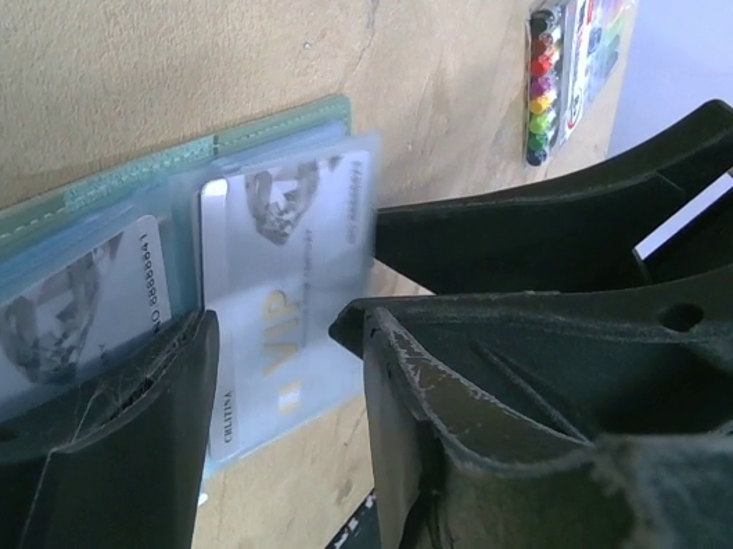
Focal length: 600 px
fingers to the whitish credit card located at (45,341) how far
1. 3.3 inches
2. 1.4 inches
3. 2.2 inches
3

